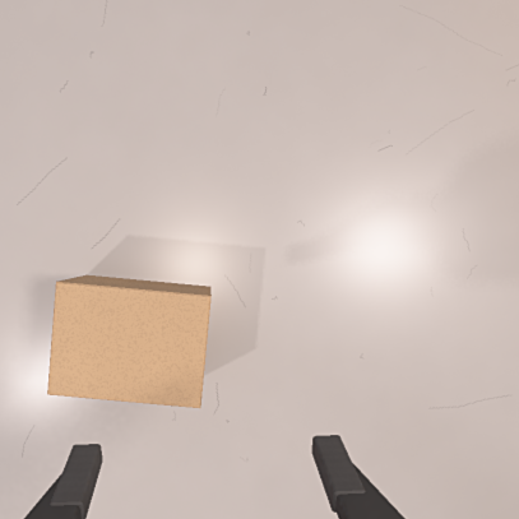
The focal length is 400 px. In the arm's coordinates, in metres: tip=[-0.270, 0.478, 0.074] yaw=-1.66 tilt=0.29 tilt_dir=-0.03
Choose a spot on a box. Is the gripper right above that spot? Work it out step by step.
Box: pixel (129, 341)
Spot straight below the gripper: (208, 347)
Error right in the picture: about -0.041 m
Error up in the picture: about 0.018 m
Picture right, in the arm's axes = (cos(yaw), sin(yaw)) = (cos(-1.66), sin(-1.66)) = (-0.089, -0.996)
Picture up, in the arm's axes = (-sin(yaw), cos(yaw)) = (0.996, -0.089)
Move = error right * picture right + error up * picture up = -0.041 * (-0.089, -0.996) + 0.018 * (0.996, -0.089) = (0.022, 0.039) m
Target = tip + move = (-0.270, 0.478) + (0.022, 0.039) = (-0.248, 0.517) m
Distance to move = sqrt(0.022^2 + 0.039^2) = 0.045 m
Lined up (within 0.02 m)? 0.045 >= 0.02, so no
